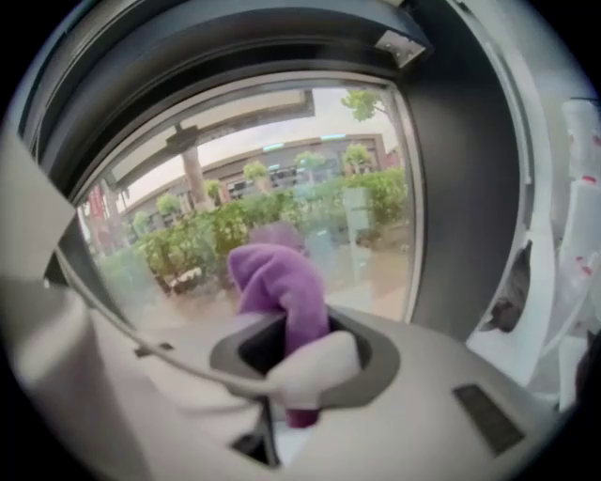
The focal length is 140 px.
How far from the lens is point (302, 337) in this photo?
0.079 meters

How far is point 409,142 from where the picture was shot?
11.4 cm

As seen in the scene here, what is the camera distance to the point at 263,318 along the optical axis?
7.7cm

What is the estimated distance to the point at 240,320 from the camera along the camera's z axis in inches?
2.79
